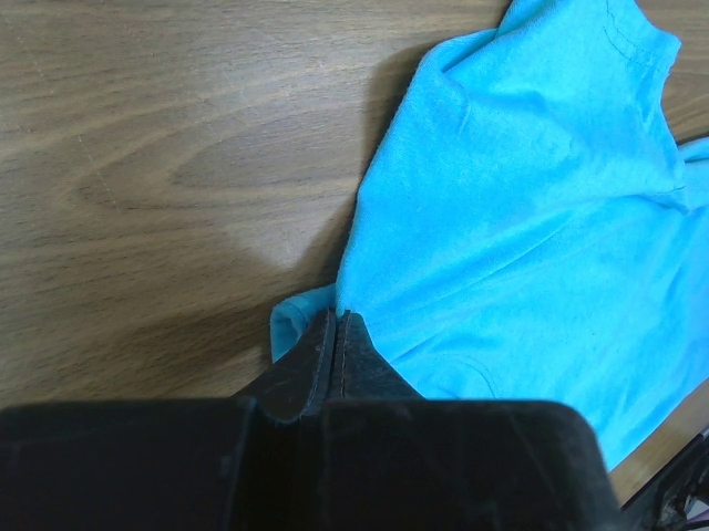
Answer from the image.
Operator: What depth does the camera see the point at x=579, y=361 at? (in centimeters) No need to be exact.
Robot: 27 centimeters.
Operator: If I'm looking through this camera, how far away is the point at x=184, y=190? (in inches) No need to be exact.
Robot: 5 inches.
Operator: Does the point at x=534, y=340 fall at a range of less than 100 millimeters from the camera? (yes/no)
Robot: No.
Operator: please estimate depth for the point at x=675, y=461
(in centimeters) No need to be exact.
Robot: 49 centimeters.
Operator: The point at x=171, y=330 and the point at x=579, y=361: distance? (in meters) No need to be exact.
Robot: 0.24 meters.
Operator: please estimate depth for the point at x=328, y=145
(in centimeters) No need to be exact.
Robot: 14 centimeters.
